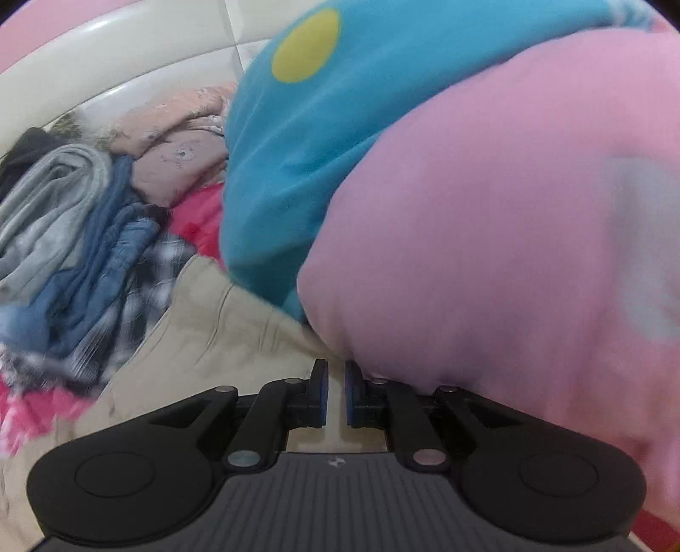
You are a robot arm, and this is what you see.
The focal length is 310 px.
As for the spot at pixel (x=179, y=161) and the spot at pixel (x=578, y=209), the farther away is the spot at pixel (x=179, y=161).
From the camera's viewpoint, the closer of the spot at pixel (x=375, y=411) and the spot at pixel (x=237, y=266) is the spot at pixel (x=375, y=411).
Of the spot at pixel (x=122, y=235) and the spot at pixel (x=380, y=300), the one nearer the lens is the spot at pixel (x=380, y=300).
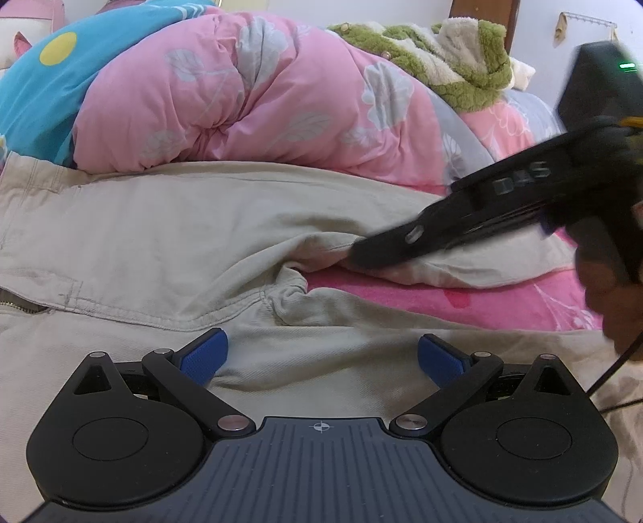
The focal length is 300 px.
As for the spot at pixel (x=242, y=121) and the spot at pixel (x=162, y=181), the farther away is the spot at pixel (x=242, y=121).
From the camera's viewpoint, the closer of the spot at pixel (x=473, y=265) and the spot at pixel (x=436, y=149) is the spot at pixel (x=473, y=265).
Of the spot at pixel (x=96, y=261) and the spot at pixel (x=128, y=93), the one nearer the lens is the spot at pixel (x=96, y=261).
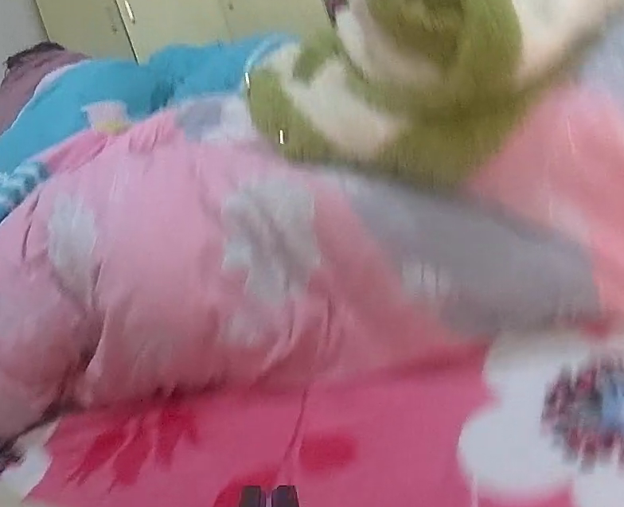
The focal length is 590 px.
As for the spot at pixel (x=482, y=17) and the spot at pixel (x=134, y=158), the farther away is the spot at pixel (x=134, y=158).
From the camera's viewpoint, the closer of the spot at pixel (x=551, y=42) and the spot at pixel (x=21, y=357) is the spot at pixel (x=551, y=42).
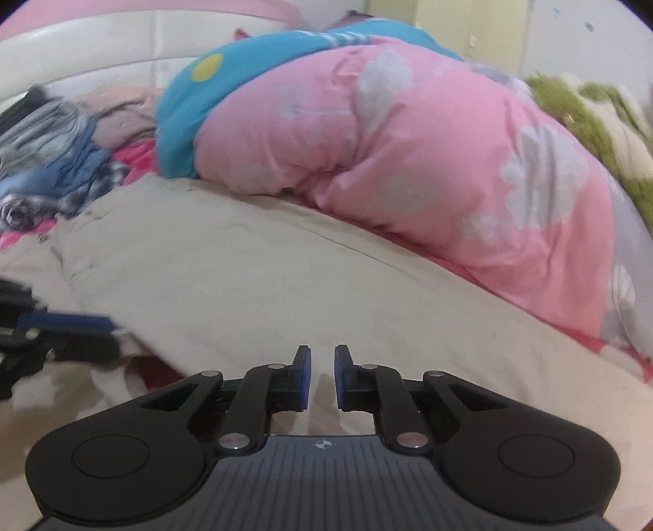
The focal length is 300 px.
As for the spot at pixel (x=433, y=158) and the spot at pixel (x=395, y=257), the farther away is the spot at pixel (x=395, y=257).
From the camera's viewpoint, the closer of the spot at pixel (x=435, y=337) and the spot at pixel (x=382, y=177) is the spot at pixel (x=435, y=337).
